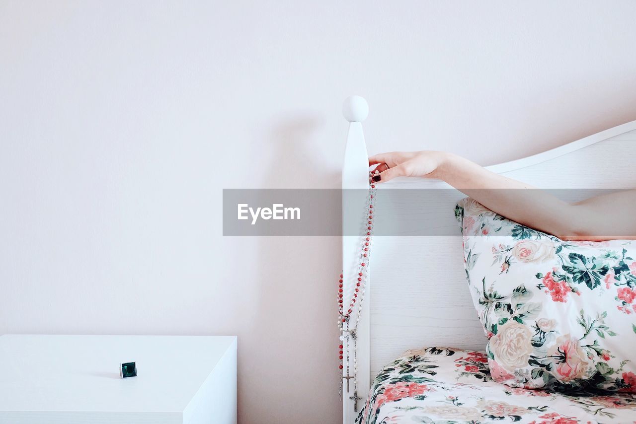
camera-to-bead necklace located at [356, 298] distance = 36 inches
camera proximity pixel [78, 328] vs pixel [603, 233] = pixel [603, 233]
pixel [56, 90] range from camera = 40 inches
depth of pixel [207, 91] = 39 inches
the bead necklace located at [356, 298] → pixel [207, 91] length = 20 inches
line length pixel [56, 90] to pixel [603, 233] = 42 inches
